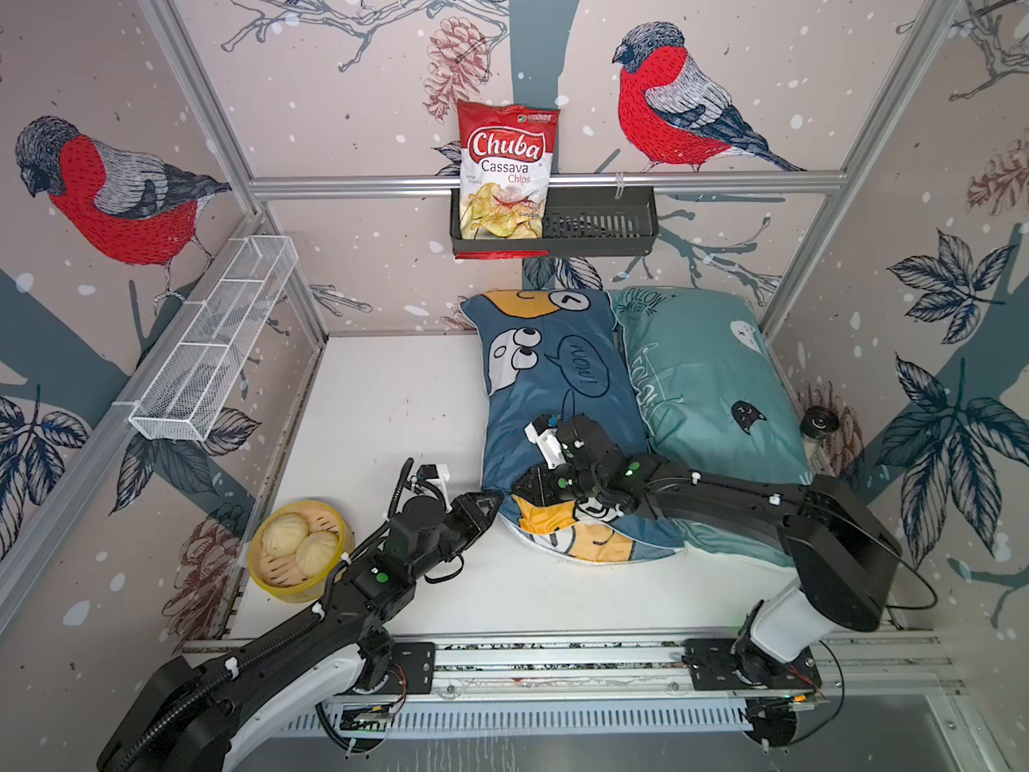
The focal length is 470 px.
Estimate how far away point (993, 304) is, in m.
0.66
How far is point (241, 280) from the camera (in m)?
0.89
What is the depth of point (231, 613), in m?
0.83
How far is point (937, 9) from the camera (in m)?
0.73
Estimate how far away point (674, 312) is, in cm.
108.9
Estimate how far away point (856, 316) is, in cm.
93.1
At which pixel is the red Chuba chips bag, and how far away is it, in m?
(508, 150), 0.844 m
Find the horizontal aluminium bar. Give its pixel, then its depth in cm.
(256, 179), 94.3 cm
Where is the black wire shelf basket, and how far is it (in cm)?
(580, 222), 108.4 cm
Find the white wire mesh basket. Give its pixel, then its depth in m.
(217, 328), 0.813 m
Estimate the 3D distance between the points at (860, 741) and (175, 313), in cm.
123.7
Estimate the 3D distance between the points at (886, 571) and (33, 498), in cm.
93.9
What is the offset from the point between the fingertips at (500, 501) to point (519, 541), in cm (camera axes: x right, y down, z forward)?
3.3, 7.7, 2.2
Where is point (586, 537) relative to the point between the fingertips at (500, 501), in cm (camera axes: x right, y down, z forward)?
15.7, 8.0, 5.0
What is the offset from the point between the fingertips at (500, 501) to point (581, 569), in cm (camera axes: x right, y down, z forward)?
14.7, 13.5, 4.0
